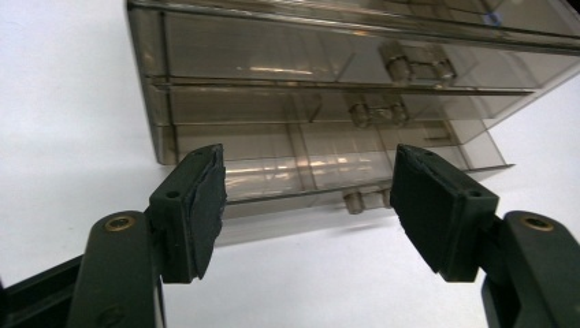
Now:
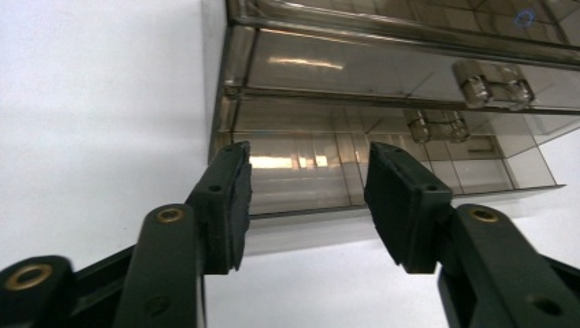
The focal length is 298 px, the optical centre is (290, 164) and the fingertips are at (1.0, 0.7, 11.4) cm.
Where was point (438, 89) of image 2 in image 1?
[365, 72]
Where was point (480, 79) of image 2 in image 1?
[402, 59]
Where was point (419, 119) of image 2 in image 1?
[358, 105]
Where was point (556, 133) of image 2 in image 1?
[500, 116]
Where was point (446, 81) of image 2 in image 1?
[372, 63]
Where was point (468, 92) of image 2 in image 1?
[392, 72]
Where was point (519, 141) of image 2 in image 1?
[469, 126]
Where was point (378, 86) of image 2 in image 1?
[305, 71]
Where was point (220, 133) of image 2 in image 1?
[162, 127]
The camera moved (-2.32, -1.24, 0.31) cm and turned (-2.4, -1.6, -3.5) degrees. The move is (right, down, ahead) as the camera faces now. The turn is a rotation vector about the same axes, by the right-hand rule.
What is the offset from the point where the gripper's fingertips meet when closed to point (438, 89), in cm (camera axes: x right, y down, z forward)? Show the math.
In image 1: (365, 72)
Lens distortion: small
Without the rotation = (365, 72) rotated by (2.4, 1.6, 3.5) degrees = (381, 63)
Parallax in x = 381 - 438 = -57 px
Pixels from centre = 381 - 290 = 91 px
Depth = (focal length * move right - pixels from centre * move ahead) / parallax = (298 * (-2.32) - 91 * 0.31) / (-57) = (-691.36 - 28.21) / (-57) = -719.57 / (-57) = 12.6 cm
Right of the camera = (x - centre x) * depth / focal length = (438 - 290) * 12.6 / 298 = 6.3 cm
Down from the camera = (y - centre y) * depth / focal length = (89 - 164) * 12.6 / 298 = -3.2 cm
Offset = (right, down, depth) - fingertips = (6.3, -3.2, 12.6) - (1.0, 0.7, 11.4) = (5.3, -3.9, 1.2) cm
Would closing now pinch that exact spot? no
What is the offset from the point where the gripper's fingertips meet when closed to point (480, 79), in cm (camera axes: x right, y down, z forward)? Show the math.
In image 1: (402, 59)
Lens distortion: small
Without the rotation = (402, 59) rotated by (2.4, 1.6, 3.5) degrees = (420, 51)
Parallax in x = 420 - 480 = -60 px
Pixels from centre = 420 - 290 = 130 px
Depth = (focal length * move right - pixels from centre * move ahead) / parallax = (298 * (-2.32) - 130 * 0.31) / (-60) = (-691.36 - 40.3) / (-60) = -731.66 / (-60) = 12.2 cm
Right of the camera = (x - centre x) * depth / focal length = (480 - 290) * 12.2 / 298 = 7.8 cm
Down from the camera = (y - centre y) * depth / focal length = (79 - 164) * 12.2 / 298 = -3.5 cm
Offset = (right, down, depth) - fingertips = (7.8, -3.5, 12.2) - (1.0, 0.7, 11.4) = (6.8, -4.2, 0.8) cm
Would closing now pinch that exact spot? no
